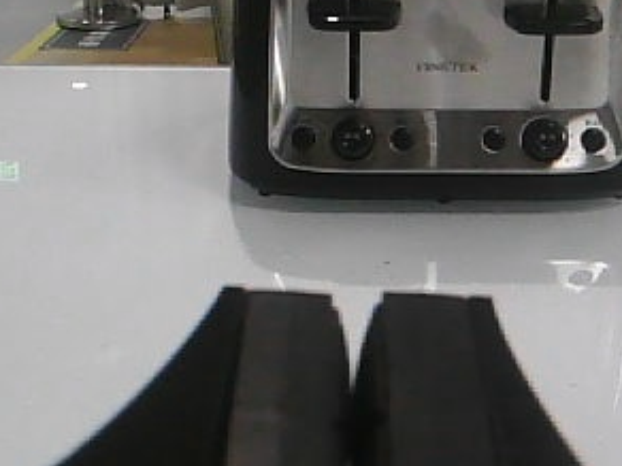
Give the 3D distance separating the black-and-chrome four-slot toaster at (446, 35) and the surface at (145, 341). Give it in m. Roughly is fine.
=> Just about 0.25 m.
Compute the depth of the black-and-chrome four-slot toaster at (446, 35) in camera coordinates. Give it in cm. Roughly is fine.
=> I'd estimate 60 cm.
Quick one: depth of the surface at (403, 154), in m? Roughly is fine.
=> Somewhere near 0.62 m.
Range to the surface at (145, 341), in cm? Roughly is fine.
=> Depth: 51 cm.
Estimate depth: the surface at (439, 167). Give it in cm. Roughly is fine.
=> 62 cm from the camera.
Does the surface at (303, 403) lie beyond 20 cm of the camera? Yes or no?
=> no
